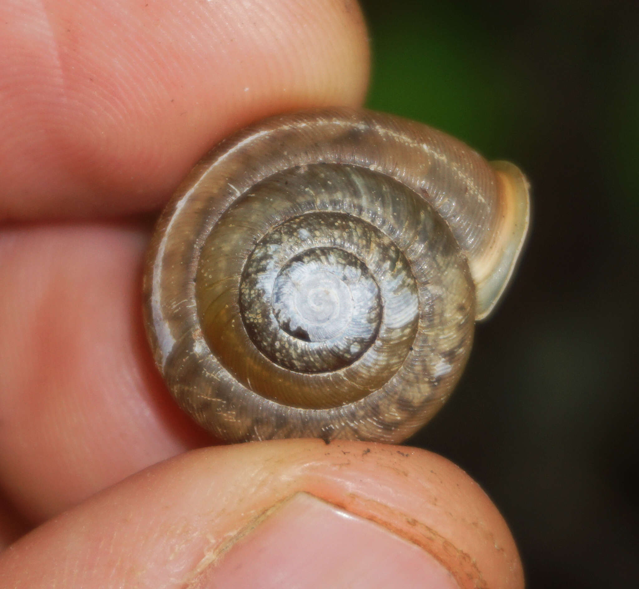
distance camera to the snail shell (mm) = 50
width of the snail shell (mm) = 23
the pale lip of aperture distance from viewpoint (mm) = 54
